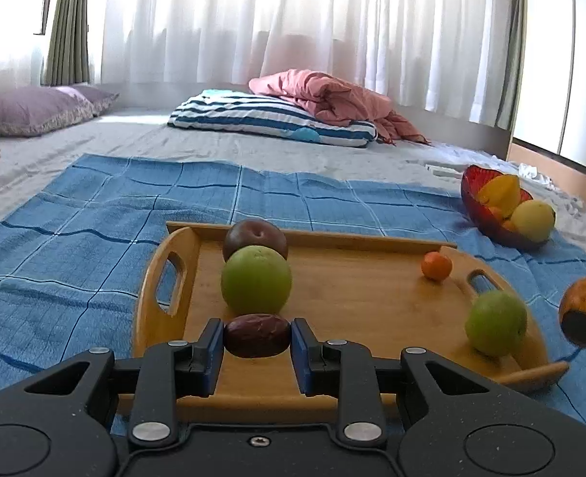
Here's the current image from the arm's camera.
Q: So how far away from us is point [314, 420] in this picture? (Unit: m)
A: 0.207 m
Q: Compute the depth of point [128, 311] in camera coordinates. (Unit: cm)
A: 27.7 cm
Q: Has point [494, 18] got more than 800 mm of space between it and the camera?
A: Yep
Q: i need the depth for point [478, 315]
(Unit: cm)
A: 28.5 cm
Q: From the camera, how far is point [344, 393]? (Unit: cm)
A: 7.6 cm
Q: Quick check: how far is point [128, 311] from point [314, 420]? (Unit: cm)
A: 17.6 cm
